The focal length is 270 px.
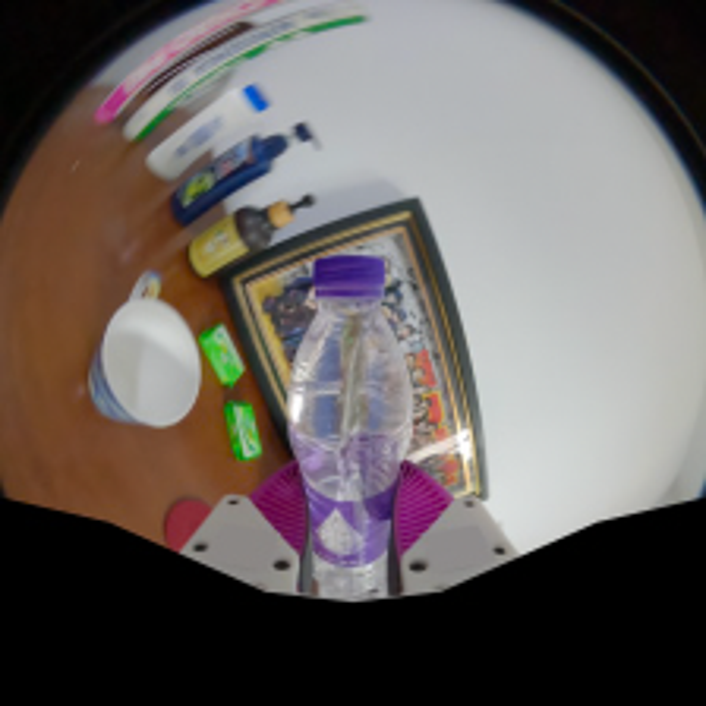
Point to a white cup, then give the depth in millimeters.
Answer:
(140, 354), 171 millimeters

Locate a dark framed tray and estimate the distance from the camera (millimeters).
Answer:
(442,285), 395 millimeters

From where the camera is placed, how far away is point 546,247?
401mm

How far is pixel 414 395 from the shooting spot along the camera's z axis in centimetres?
45.7

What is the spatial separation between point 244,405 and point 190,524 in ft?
0.63

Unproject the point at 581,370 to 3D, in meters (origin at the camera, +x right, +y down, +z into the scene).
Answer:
(0.505, 0.042, 0.452)

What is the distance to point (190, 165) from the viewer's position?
1.155 feet

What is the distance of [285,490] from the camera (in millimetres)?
106

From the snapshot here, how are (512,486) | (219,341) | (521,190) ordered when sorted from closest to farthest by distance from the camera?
(219,341)
(521,190)
(512,486)

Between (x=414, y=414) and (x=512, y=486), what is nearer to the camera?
(x=414, y=414)

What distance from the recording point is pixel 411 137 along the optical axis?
1.252 feet

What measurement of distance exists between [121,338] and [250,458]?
0.833 feet

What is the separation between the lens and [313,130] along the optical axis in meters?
0.40

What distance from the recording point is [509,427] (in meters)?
0.51

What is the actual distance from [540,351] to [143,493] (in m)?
0.66

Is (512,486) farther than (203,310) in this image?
Yes

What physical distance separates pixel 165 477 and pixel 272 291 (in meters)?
0.32

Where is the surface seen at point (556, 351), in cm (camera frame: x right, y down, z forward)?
(41.3, 0.0, 45.2)

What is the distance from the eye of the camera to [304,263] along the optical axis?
0.41 metres

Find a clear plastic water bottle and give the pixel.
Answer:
[348,395]
